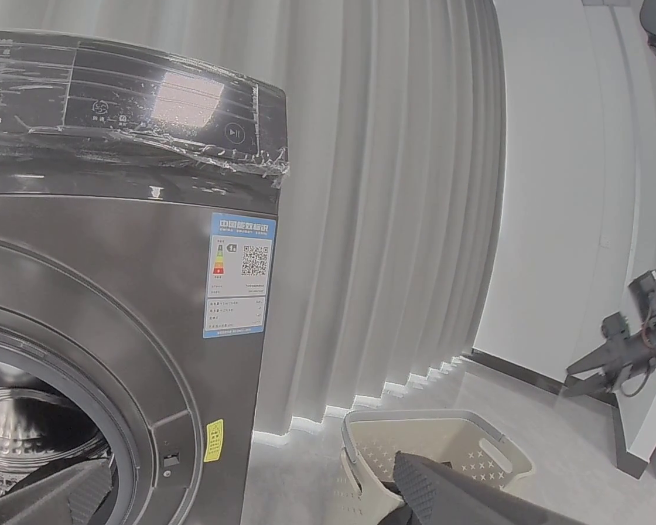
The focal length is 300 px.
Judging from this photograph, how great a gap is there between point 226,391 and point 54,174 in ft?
0.789

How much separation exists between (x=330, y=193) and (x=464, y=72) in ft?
4.007

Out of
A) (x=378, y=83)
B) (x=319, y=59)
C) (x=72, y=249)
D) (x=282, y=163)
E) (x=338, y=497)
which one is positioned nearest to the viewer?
(x=72, y=249)

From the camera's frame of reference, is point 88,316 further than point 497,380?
No

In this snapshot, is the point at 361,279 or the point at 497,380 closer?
the point at 361,279

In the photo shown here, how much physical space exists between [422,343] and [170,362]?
5.208 ft

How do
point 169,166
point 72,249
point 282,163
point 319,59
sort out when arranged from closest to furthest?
point 72,249 → point 169,166 → point 282,163 → point 319,59

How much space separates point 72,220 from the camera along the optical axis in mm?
158

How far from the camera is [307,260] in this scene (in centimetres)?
89.5

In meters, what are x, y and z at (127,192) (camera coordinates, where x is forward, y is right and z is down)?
(0.184, -0.137, -0.055)

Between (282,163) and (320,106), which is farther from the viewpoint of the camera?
(320,106)

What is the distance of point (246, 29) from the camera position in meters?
0.675

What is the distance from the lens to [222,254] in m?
0.245

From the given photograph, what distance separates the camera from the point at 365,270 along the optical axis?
116.9 cm

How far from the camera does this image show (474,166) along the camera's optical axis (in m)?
1.711

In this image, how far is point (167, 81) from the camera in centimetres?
19.3

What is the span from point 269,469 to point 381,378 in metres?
0.705

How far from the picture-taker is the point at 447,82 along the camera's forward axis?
1388mm

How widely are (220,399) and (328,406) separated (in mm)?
1034

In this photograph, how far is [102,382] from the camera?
0.619 feet

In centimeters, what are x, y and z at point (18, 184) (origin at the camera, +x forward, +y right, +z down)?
(12.8, -18.9, -6.0)

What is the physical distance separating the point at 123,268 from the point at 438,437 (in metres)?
0.787

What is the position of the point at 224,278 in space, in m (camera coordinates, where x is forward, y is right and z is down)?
(0.250, -0.088, 0.012)
